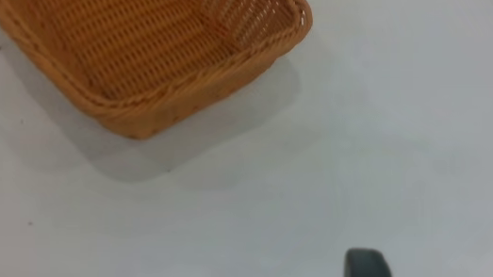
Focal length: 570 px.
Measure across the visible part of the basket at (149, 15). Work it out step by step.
Actual size ~ 22.2 cm
Edge pixels: (3, 27), (309, 27)
Size in pixels = 309 - 3 = 306 px
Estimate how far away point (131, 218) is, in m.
0.449
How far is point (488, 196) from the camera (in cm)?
49.8
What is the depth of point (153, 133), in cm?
47.6
